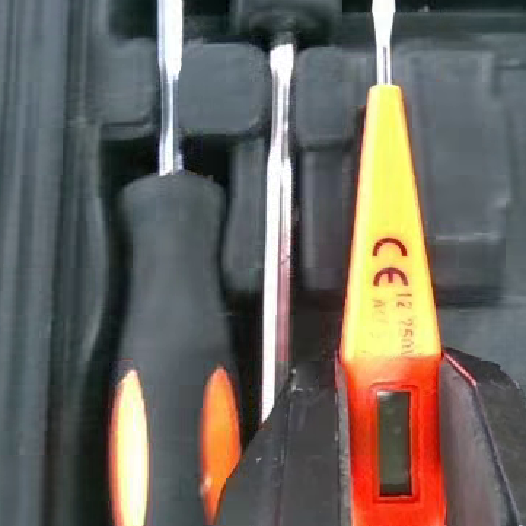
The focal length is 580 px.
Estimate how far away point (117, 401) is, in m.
0.107
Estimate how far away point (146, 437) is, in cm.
10.3
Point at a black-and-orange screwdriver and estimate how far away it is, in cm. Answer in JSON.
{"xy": [169, 468], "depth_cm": 10.2}
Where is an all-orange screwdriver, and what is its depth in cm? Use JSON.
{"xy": [386, 322], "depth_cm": 9.1}
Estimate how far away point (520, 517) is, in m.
0.061
